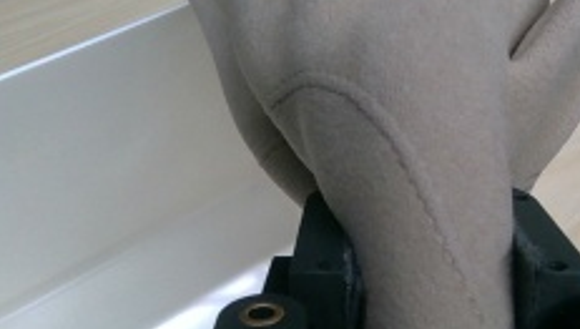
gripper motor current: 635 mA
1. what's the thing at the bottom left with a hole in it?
a round black part with a brass-colored ring
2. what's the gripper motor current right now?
635 mA
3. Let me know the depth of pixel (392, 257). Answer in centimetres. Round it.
8 cm.
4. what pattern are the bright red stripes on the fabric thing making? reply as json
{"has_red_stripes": false, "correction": "the fabric is plain greyish beige with a curved seam, no red stripes"}
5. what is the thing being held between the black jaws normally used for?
covering and protecting a hand
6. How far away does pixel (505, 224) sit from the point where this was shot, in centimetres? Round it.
8 cm.
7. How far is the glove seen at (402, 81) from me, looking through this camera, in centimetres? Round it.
9 cm.
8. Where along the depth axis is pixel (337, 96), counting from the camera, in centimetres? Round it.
9 cm.
